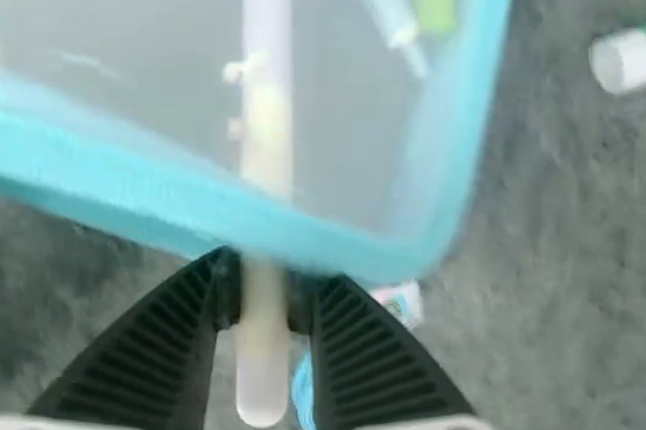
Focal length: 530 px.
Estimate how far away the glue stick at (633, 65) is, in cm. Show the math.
Real size ~ 2.2 cm
Edge pixels: (624, 31), (640, 88)
Size in the image = sqrt((640 - 624)**2 + (88 - 31)**2) = 59 px
Depth = focal length * real size / size in the image = 530 * 2.2 / 59 = 19.8 cm
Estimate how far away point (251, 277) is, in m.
0.116
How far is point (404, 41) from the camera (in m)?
0.194
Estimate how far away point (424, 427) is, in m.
0.072
